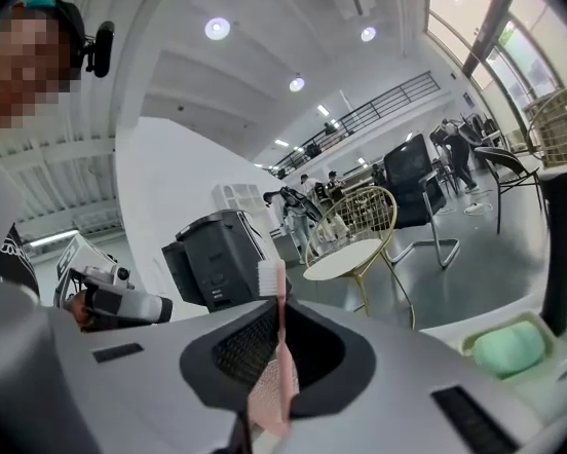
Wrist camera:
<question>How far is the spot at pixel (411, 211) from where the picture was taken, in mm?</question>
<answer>About 945 mm</answer>
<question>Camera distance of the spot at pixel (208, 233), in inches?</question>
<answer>About 44.5 in</answer>
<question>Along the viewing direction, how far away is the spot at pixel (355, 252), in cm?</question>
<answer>About 67.3 cm</answer>
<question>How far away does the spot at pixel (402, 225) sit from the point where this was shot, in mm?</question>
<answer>About 891 mm</answer>
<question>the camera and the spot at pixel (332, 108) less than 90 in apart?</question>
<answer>No</answer>
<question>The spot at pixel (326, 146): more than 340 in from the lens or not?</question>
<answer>No</answer>
